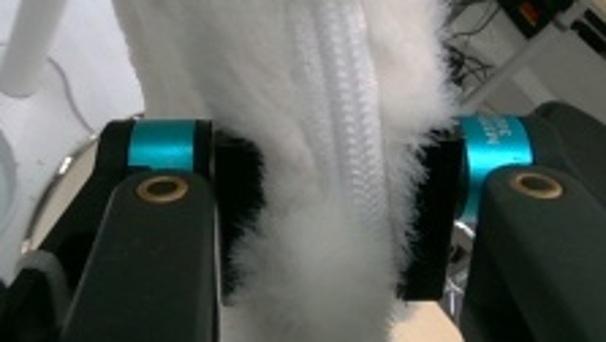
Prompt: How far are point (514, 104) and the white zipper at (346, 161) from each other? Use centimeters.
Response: around 210.6 centimeters

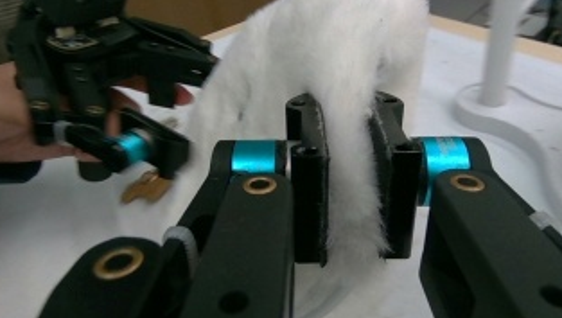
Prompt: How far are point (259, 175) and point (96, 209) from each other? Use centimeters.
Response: around 29.8 centimeters

